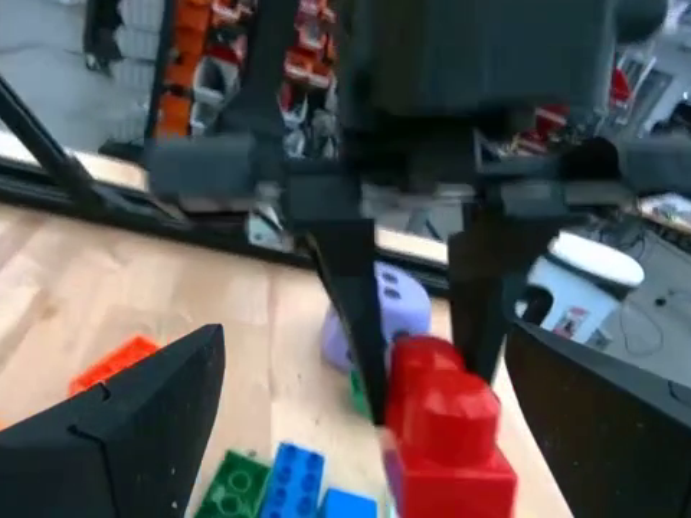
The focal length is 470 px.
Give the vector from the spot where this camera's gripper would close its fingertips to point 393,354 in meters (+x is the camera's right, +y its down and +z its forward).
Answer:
(0.013, 0.016, 0.061)

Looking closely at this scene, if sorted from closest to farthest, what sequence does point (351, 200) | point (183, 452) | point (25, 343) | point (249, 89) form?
1. point (183, 452)
2. point (351, 200)
3. point (25, 343)
4. point (249, 89)

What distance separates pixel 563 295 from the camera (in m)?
1.901

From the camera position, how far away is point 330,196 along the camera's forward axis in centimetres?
14.9

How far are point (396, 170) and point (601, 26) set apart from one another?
0.227ft

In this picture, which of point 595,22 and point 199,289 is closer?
point 595,22

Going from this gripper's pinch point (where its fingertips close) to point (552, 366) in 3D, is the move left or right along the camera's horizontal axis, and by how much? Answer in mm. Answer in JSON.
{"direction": "right", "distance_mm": 34}

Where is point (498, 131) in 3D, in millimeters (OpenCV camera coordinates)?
(48, -40, 149)

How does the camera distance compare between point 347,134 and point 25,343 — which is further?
point 25,343

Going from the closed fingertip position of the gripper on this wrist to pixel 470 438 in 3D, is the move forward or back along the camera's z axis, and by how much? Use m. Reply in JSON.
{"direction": "forward", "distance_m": 0.022}

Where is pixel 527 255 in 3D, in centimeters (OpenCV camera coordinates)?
(6.2, -0.1, 16.2)

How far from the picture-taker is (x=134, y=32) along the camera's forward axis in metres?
2.207

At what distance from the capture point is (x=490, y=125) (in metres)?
0.148

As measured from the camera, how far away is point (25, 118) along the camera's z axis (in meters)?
0.423

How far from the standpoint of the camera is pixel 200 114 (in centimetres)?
207.6

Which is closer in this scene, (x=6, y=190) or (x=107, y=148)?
(x=6, y=190)

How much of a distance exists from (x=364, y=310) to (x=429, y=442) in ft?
0.153

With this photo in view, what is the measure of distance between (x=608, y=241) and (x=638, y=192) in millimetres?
2979

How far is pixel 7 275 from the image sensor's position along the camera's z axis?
37.5cm

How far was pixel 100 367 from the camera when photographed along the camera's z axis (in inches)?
11.86

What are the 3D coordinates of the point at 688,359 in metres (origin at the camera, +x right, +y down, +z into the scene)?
(2.074, 0.606, 2.914)

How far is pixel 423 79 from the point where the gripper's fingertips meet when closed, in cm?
6.3

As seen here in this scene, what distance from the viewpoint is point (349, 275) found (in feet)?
0.516

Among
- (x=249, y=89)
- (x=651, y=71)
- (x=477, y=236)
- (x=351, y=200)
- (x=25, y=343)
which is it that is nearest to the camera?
(x=351, y=200)

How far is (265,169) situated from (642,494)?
12.1 centimetres

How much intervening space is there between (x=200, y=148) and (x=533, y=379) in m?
0.109

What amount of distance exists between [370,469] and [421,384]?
22.6cm
